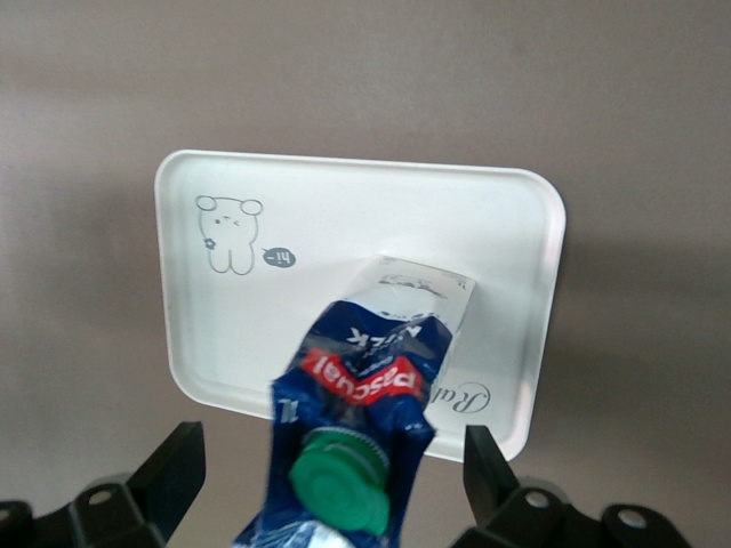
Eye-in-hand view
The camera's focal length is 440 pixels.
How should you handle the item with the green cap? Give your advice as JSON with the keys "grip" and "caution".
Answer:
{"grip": "close the jaws gently on opposite sides of the body", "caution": "avoid squeezing hard, as it could crush or leak, and do not pull on the cap"}
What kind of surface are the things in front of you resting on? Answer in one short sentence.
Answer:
They are on a plain, smooth, brownish-grey surface.
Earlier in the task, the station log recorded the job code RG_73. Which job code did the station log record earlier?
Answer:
Job code RG_73
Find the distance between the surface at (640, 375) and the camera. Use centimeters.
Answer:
That's 29.9cm.
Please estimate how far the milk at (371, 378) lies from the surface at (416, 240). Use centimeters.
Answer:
Close to 17.3cm.
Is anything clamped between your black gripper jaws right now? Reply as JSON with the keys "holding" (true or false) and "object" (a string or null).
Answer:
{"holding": false, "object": null}
